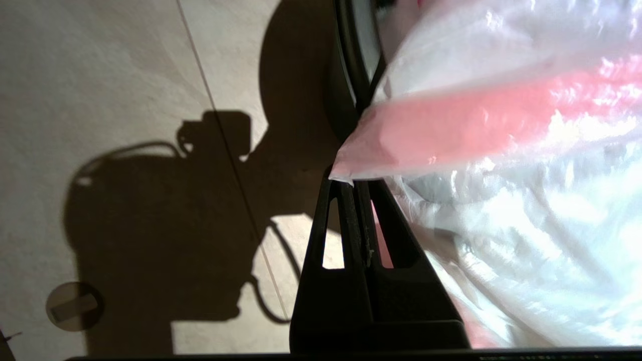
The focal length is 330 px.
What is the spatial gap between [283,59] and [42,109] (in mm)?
255

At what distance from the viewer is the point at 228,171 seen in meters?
0.374

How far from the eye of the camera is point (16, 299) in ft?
1.161

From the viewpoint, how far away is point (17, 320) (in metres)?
0.355

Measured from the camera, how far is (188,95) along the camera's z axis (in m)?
0.359

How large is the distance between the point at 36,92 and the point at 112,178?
11.1cm

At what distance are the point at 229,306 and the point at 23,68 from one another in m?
0.329

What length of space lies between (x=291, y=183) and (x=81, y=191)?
227 mm

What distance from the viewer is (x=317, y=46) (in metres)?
0.370

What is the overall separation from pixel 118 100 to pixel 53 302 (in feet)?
0.769

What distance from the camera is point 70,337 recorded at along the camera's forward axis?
1.202 ft

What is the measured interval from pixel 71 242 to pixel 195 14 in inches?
11.06

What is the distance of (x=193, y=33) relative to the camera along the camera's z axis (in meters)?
0.350

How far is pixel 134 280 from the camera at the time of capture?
1.218ft

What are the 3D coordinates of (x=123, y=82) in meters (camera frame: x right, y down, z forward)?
(-0.210, -0.108, 0.348)

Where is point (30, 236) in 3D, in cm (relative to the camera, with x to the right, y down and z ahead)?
(-31.2, 5.7, 35.1)

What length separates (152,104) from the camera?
0.355 meters

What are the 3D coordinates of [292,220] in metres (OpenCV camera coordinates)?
(-0.034, 0.042, 0.388)
